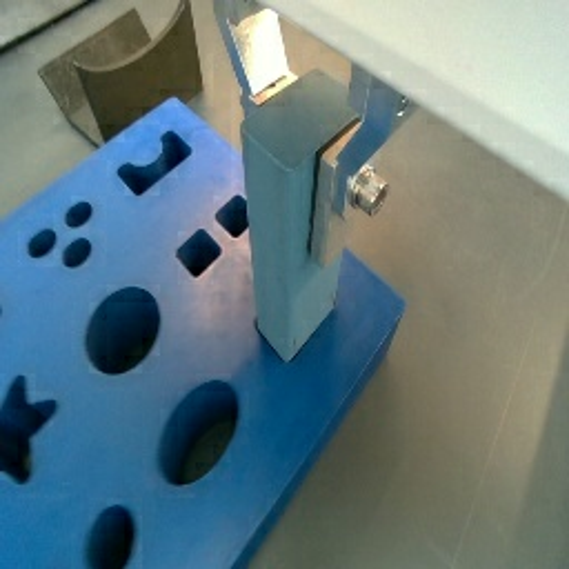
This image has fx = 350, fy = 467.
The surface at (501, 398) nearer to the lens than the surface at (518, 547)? No.
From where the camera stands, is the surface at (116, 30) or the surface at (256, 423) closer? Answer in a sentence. The surface at (256, 423) is nearer.
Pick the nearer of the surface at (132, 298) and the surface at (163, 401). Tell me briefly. Should be the surface at (163, 401).
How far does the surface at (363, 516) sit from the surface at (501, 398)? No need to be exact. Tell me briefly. About 0.11 m, straight-line.
